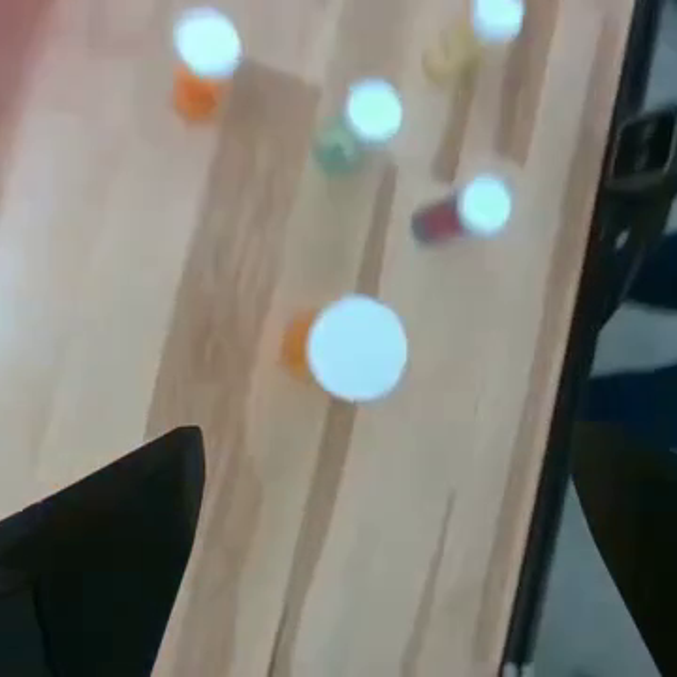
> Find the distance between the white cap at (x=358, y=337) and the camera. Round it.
26 centimeters
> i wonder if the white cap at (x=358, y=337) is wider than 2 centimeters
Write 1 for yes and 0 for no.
1
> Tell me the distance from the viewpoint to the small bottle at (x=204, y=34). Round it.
24 centimeters
